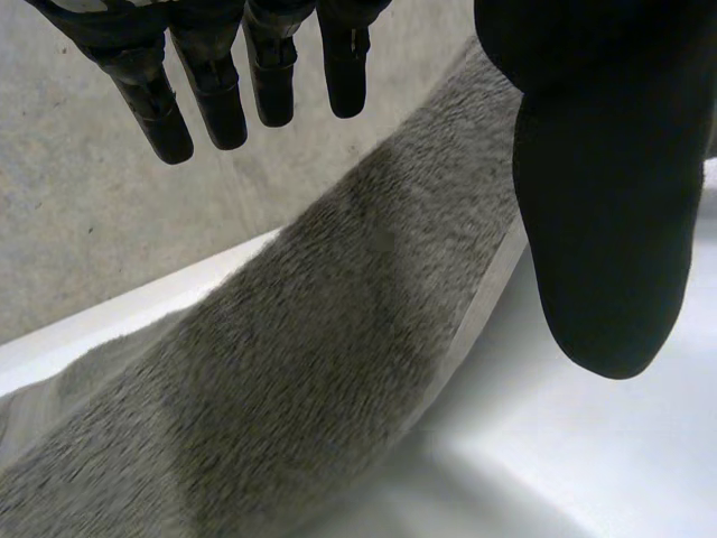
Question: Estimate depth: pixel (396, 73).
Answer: 0.770 meters

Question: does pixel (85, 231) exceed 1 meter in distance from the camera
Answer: No

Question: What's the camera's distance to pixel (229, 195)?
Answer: 0.681 meters

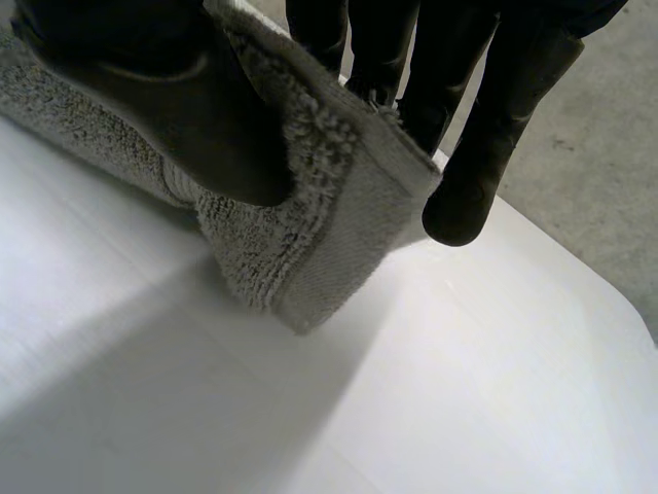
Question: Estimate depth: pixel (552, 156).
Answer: 0.570 meters

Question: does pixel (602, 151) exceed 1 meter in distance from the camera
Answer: No

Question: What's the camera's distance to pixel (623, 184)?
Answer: 0.546 meters

